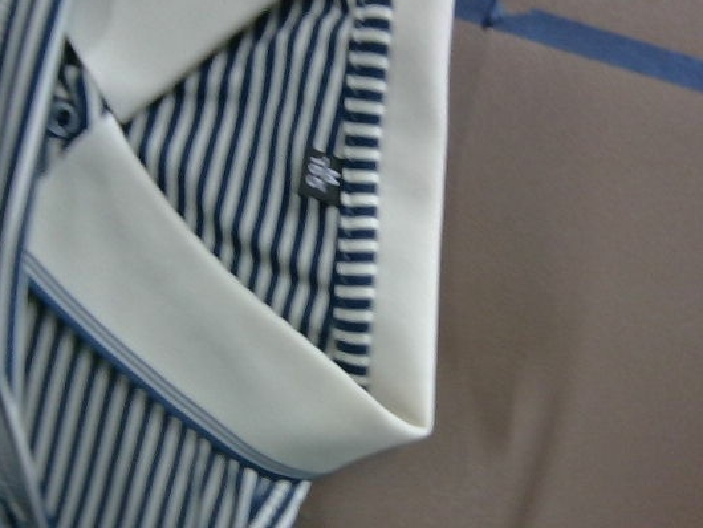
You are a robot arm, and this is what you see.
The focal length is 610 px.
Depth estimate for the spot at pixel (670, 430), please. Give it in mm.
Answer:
196
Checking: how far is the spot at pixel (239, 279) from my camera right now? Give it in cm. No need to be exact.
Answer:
18
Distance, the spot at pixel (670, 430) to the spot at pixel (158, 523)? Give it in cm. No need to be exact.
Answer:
16
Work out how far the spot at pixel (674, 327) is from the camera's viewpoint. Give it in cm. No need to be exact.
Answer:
19
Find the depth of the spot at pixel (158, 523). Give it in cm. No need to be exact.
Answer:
18
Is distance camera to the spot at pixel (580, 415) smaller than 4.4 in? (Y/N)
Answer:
N
